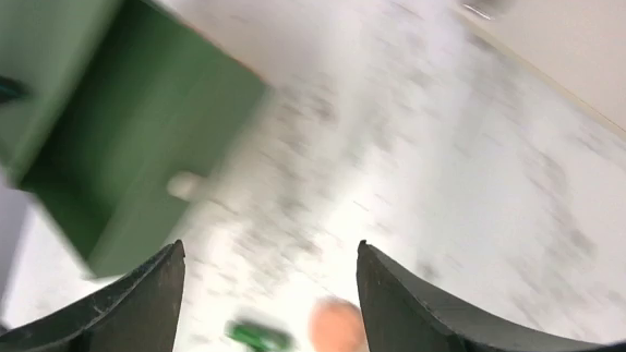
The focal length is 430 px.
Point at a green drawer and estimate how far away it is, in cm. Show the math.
Position in the image: (137, 101)
Opposite edges: (14, 184), (148, 0)
Apparent span = sqrt((148 - 14)^2 + (184 - 0)^2) = 228 px
Real span: about 18.8 cm
Depth = focal length * real span / apparent span = 430 * 18.8 / 228 = 35.5 cm
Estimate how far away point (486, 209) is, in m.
0.36
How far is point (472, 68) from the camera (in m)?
0.38
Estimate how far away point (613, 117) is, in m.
0.31
